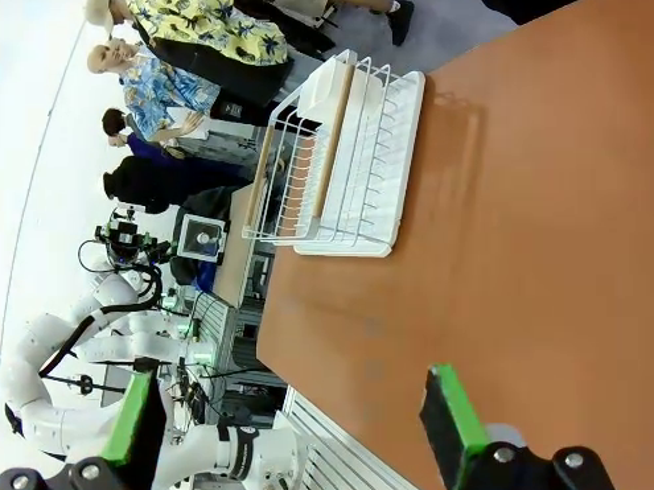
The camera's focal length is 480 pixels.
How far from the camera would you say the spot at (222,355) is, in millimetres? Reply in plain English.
Along the camera's viewing axis, the spot at (222,355) is 2085 millimetres out.
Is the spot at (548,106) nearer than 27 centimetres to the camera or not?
No
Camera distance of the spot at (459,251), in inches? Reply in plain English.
Along the camera's viewing axis, the spot at (459,251) is 23.4 inches out.
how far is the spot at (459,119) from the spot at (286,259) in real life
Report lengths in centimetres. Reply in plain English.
The spot at (459,119) lies at a distance from the spot at (286,259) of about 63.3 centimetres.
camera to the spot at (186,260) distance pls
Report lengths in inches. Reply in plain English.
The estimated depth of the spot at (186,260) from the camera is 109.2 inches.
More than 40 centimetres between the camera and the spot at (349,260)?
Yes
